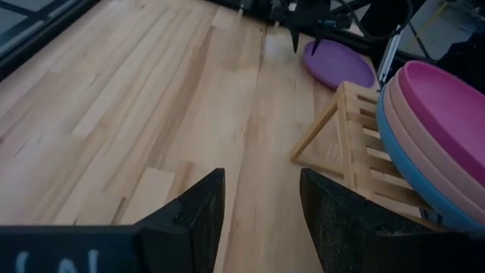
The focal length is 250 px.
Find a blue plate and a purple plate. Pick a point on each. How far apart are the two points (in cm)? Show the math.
Blue plate: pixel (458, 221), depth ≈ 18.4 cm
Purple plate: pixel (336, 64), depth ≈ 66.0 cm
Offset in the image plane ≈ 27.6 cm
Depth offset = 66.0 - 18.4 = 47.6 cm
Straight-line distance = sqrt(offset in the image plane^2 + depth offset^2) = sqrt(27.6^2 + 47.6^2) = 55.0 cm
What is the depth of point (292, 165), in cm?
42.3
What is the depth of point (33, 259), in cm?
3.5
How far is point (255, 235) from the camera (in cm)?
33.6
